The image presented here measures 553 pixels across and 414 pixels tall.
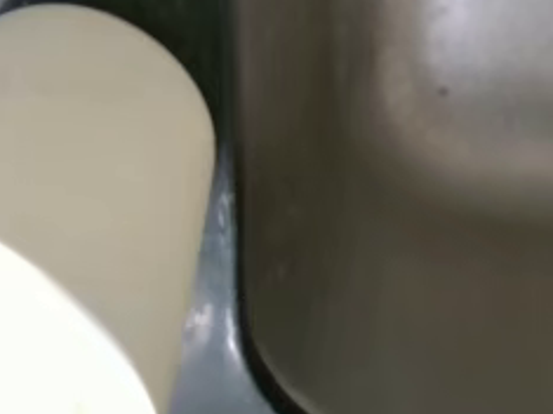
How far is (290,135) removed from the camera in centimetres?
25.3

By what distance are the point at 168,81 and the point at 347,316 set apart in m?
0.15

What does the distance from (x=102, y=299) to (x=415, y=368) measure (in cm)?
19.5

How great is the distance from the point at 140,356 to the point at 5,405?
0.02 meters

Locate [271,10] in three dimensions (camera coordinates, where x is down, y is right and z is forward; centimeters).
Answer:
(-5.0, 0.0, 20.4)

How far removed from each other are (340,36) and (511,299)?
0.13 m

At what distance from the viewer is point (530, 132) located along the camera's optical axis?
1.125 ft

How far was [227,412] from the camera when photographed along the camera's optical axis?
0.777 feet

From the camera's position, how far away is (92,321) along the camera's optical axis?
10.4 centimetres

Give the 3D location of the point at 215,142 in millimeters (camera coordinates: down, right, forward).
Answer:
(-14, -13, 178)

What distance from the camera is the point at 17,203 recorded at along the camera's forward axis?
0.11 metres

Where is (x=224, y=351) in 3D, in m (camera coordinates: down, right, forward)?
(0.042, -0.014, 0.221)

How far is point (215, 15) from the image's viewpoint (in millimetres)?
166

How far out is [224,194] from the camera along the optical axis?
7.37 inches

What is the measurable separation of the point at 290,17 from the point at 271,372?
106mm

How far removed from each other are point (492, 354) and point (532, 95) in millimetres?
120

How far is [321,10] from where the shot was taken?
0.29 metres

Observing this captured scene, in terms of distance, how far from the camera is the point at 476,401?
272mm
